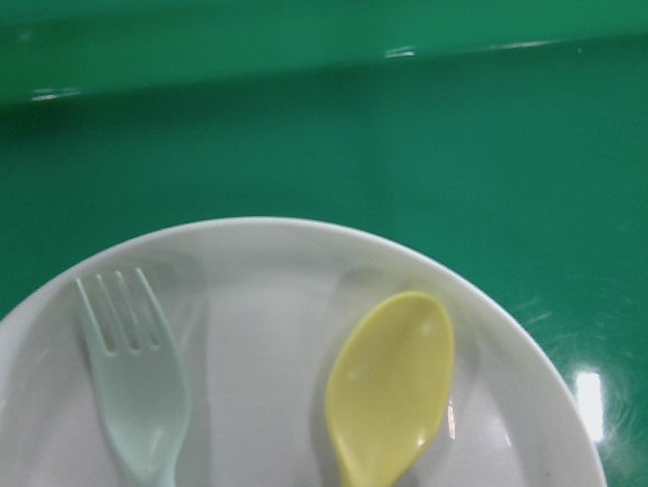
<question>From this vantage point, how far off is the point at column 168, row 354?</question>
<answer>approx. 14.6 cm</answer>
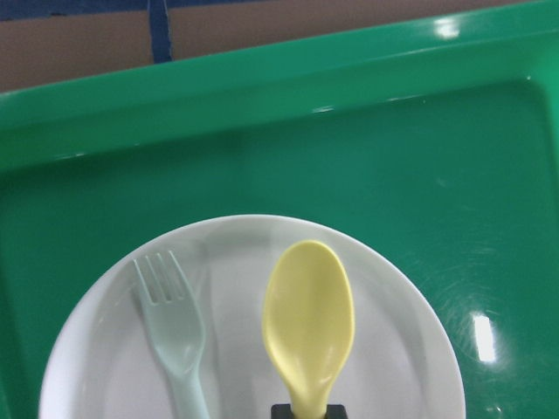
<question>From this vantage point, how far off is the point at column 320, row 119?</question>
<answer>approx. 19.2 cm</answer>
